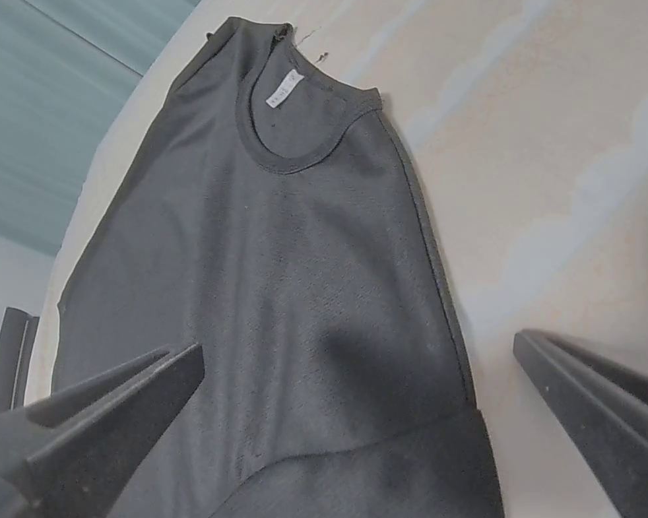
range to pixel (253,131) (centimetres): 22.9
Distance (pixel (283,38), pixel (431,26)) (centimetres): 16.2
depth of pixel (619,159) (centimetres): 7.6
